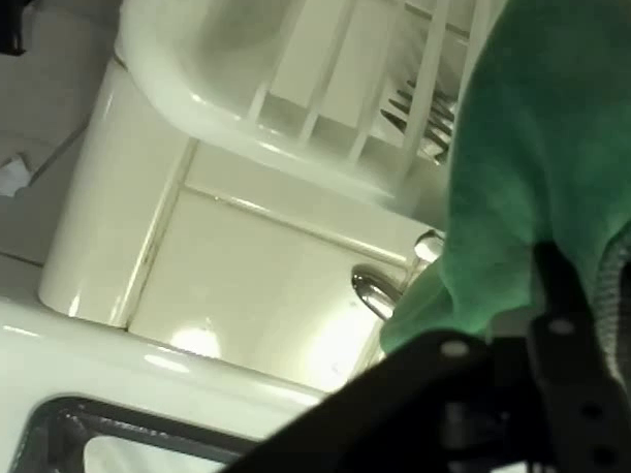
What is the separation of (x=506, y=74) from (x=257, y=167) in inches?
7.89

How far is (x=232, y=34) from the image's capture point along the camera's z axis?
0.214 m

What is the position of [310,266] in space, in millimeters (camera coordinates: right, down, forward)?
(-2, 14, 363)

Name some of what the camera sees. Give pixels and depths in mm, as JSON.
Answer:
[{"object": "white dish rack", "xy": [204, 61], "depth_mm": 212}]

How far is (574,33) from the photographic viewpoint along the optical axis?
0.146m

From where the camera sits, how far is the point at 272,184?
13.54 inches

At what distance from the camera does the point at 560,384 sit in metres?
0.100

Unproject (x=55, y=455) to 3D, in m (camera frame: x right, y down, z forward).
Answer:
(-0.124, 0.107, 0.407)

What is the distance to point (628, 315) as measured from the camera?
0.469ft

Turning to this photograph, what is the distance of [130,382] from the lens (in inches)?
15.69

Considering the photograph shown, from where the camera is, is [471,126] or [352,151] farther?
[352,151]

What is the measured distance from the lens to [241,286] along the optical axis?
14.54 inches

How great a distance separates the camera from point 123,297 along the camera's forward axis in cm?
37.4

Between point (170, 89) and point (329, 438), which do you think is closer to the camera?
point (329, 438)

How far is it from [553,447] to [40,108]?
50.85 inches

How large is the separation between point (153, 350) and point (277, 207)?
3.80 inches

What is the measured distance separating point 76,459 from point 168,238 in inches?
4.97

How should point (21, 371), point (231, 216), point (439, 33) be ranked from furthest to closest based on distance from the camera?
point (21, 371), point (231, 216), point (439, 33)
